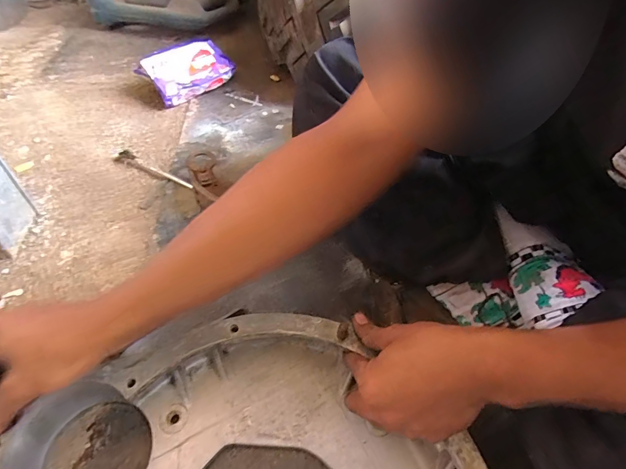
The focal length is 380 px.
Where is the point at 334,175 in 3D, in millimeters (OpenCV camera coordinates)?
(18, -49, 313)

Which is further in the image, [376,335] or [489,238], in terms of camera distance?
[489,238]

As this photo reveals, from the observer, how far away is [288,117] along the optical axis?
0.696 metres

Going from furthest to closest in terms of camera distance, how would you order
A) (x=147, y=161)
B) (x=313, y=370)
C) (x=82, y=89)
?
(x=82, y=89) → (x=147, y=161) → (x=313, y=370)

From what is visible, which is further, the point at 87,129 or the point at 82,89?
the point at 82,89

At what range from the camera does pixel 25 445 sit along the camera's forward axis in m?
0.313

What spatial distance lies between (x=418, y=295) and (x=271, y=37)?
56.8 centimetres

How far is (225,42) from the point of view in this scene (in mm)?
894

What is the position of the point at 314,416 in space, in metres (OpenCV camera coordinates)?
(0.001, 0.181, 0.375)

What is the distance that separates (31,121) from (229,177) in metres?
0.366

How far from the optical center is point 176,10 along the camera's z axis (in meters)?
0.839

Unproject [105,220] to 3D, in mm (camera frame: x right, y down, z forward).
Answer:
(-286, -20, 521)

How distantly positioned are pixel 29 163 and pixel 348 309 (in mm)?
527

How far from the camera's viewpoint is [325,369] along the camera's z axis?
1.337ft

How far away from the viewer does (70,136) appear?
62.9cm

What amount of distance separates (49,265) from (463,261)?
0.492 m

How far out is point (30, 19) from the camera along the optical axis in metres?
0.888

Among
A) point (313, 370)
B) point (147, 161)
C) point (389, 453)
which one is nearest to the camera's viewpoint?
point (389, 453)

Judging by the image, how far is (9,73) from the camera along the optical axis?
28.87 inches

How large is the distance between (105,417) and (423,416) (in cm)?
30.1

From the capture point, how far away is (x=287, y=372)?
1.319 feet

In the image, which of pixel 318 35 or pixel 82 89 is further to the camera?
pixel 82 89

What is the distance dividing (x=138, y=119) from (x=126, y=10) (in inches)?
12.91
